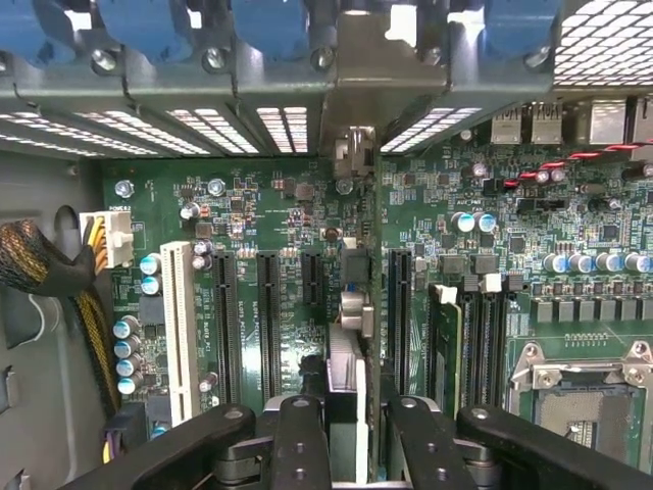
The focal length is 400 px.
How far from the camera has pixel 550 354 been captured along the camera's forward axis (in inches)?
7.85

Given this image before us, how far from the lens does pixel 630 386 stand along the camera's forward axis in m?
0.202

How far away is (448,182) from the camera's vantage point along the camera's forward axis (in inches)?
7.39

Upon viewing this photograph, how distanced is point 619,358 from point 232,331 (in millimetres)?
194

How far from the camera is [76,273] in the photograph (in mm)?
133

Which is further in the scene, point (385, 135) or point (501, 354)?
point (501, 354)

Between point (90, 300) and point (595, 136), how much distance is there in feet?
0.721

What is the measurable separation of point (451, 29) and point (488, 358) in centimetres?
16.4

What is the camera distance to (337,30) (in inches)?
2.92

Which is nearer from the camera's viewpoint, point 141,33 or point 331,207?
point 141,33

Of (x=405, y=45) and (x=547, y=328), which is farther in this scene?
(x=547, y=328)

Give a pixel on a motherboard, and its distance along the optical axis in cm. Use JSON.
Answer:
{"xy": [255, 235], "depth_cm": 18.8}

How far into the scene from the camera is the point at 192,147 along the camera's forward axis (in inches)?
6.00

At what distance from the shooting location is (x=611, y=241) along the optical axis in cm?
19.4

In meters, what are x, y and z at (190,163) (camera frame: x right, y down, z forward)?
(-0.062, -0.039, 0.184)

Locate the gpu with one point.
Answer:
(352, 346)

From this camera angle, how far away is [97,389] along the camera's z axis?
187mm

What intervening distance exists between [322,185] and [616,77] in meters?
0.117

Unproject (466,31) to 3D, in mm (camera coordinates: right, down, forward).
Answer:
(27, -41, 75)
